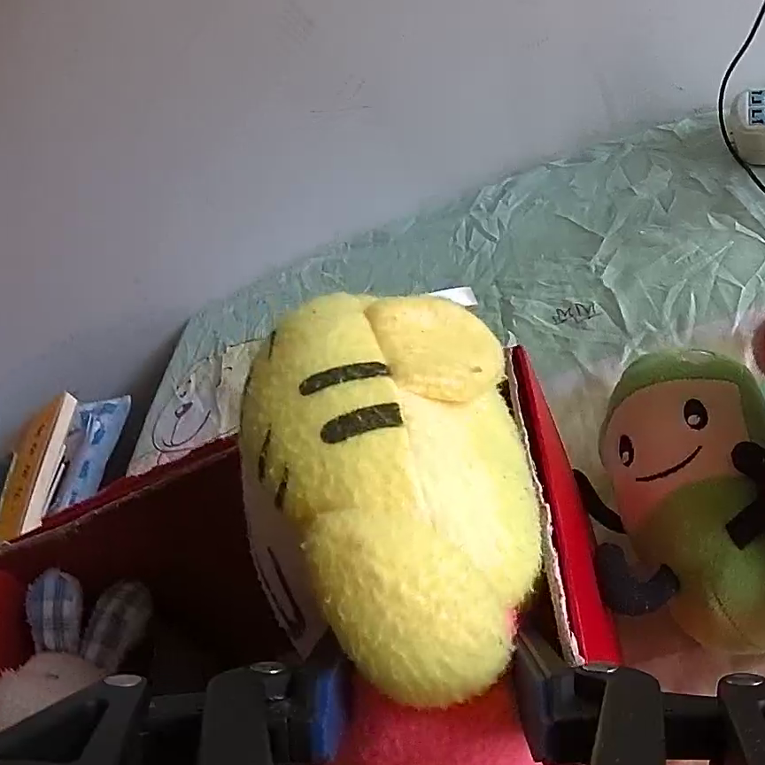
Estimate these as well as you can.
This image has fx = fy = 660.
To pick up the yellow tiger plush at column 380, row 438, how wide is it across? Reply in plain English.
Side to side, the width of the yellow tiger plush at column 380, row 438 is about 5.2 cm.

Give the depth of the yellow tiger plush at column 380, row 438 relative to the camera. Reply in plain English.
In this image, the depth of the yellow tiger plush at column 380, row 438 is roughly 12.6 cm.

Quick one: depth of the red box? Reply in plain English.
The camera is separated from the red box by 27.1 cm.

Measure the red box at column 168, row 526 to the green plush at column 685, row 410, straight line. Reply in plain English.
As the crow flies, the red box at column 168, row 526 to the green plush at column 685, row 410 is 22.0 cm.

